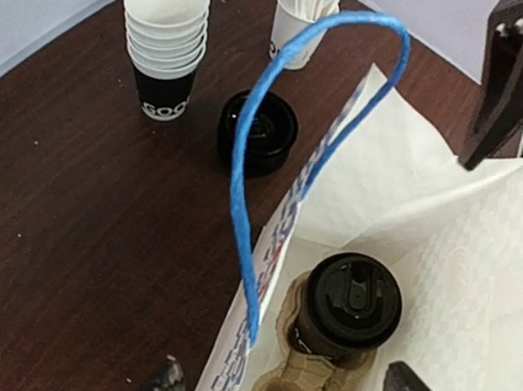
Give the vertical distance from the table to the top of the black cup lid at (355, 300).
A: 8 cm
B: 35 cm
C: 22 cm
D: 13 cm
D

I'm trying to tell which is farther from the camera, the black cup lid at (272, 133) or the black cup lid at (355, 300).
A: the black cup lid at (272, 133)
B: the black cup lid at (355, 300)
A

